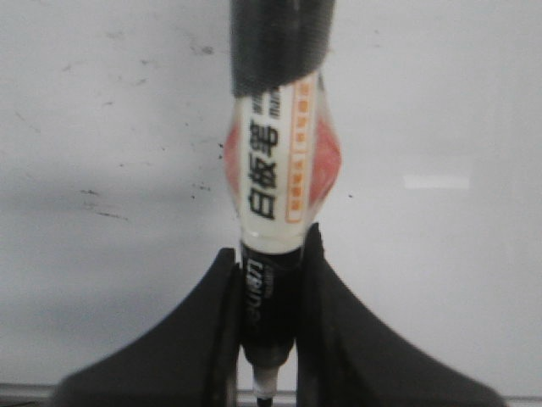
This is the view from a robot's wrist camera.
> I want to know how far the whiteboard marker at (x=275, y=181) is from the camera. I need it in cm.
8.5 cm
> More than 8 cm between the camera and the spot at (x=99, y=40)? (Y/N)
Y
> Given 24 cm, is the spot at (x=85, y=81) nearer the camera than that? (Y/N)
Y
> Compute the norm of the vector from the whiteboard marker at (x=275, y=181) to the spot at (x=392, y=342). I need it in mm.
37 mm
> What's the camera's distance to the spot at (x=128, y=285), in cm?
21.6 cm
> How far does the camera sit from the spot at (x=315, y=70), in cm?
8.0 cm
